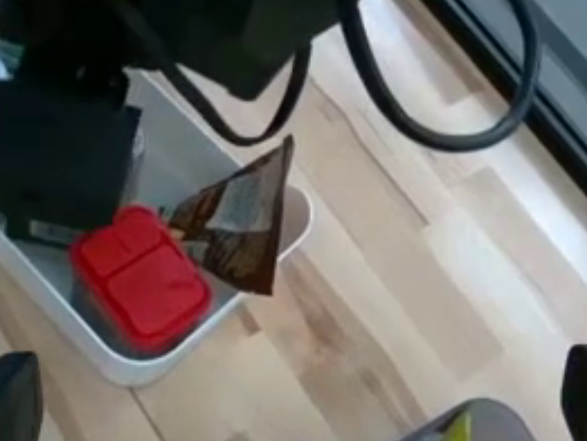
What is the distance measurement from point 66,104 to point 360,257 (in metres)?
0.271

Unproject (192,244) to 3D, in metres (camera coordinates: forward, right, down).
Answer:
(0.405, -0.057, 0.013)

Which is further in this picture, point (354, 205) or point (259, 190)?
point (354, 205)

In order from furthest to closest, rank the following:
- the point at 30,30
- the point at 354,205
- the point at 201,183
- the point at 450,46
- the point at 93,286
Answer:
the point at 450,46 > the point at 354,205 > the point at 201,183 > the point at 93,286 > the point at 30,30

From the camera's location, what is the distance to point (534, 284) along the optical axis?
1.662 feet

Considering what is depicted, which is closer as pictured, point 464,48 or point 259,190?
point 259,190

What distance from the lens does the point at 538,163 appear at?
1.829 ft

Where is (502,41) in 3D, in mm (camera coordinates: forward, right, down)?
(582, 160, -137)

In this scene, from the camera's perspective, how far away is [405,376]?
0.451 m

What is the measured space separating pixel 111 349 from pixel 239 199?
0.370ft

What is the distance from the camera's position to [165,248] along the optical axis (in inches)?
13.97

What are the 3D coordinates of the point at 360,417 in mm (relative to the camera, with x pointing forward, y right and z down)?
(432, 39, 117)

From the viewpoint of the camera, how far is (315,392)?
0.432 meters

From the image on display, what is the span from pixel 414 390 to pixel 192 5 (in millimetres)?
285

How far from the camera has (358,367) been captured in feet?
1.463

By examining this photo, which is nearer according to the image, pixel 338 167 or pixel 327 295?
pixel 327 295

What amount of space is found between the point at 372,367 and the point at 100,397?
16.4 centimetres

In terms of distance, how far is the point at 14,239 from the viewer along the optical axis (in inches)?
14.55

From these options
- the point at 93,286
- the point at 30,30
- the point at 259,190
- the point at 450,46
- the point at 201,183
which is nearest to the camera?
the point at 30,30

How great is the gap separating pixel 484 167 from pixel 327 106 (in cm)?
12.3

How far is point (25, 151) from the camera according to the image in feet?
0.767

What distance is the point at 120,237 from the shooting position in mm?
351

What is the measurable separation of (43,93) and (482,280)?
0.337 metres
